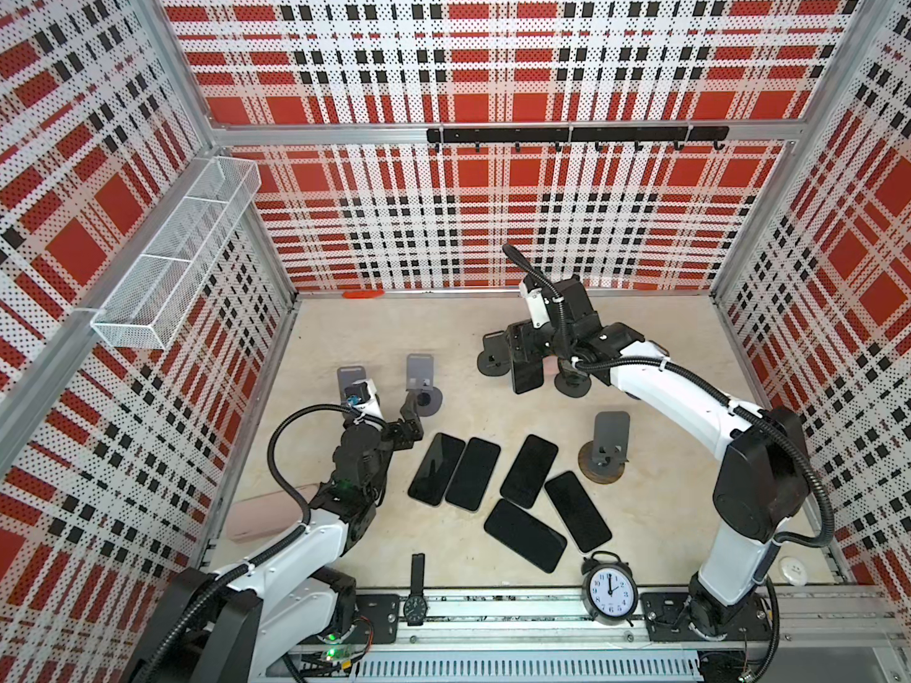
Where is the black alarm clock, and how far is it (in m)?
(608, 589), 0.756 m
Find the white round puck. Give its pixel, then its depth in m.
(791, 568), 0.793 m
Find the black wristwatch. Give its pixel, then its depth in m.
(416, 605), 0.760 m
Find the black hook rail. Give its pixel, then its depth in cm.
(476, 136), 90.4 cm
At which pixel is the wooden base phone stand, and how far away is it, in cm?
(603, 459), 87.1 cm
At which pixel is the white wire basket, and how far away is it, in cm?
(145, 307), 69.5 cm
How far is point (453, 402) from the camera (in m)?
1.024
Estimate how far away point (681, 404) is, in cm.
53.2
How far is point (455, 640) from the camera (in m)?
0.742
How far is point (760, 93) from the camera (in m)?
0.872
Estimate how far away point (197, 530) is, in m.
0.885
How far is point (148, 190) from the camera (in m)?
0.766
